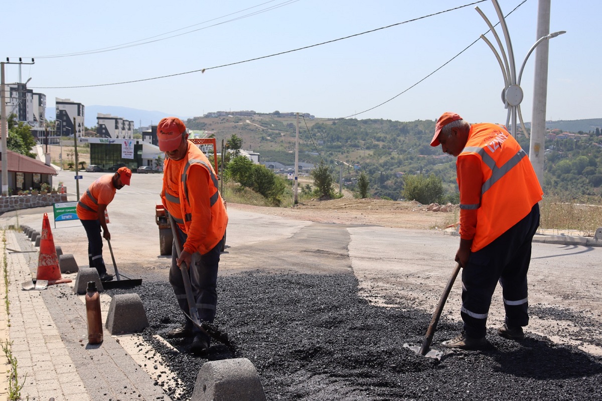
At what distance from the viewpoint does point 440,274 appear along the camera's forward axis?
8.46 meters

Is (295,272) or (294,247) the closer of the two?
(295,272)

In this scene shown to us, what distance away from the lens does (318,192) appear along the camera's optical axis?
48.2m

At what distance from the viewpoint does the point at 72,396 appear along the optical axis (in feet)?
12.0

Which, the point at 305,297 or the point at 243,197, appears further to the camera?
the point at 243,197

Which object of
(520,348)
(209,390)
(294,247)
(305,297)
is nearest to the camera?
(209,390)

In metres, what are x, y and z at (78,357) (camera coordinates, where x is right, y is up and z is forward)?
(-1.86, -1.31, 4.50)

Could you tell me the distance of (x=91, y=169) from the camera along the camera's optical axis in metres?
77.8

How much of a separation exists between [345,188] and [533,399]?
7522cm

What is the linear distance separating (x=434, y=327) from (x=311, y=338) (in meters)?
1.04

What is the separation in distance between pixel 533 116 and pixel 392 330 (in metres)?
11.2

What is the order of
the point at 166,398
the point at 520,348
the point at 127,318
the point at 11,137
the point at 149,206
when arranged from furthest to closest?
1. the point at 11,137
2. the point at 149,206
3. the point at 127,318
4. the point at 520,348
5. the point at 166,398

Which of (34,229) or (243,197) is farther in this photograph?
(243,197)

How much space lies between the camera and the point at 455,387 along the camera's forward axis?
3.55 metres

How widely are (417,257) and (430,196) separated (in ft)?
121

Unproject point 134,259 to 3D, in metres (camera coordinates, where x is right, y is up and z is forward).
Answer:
(-3.40, -1.21, 10.97)

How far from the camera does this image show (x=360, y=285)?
7.44 m

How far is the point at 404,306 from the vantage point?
6043 mm

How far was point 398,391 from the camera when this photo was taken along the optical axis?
3535 millimetres

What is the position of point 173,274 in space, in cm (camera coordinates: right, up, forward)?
(-114, -66, 481)

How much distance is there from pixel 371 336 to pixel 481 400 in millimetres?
1446

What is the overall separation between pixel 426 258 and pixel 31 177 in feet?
129

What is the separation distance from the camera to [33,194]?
34.9 metres
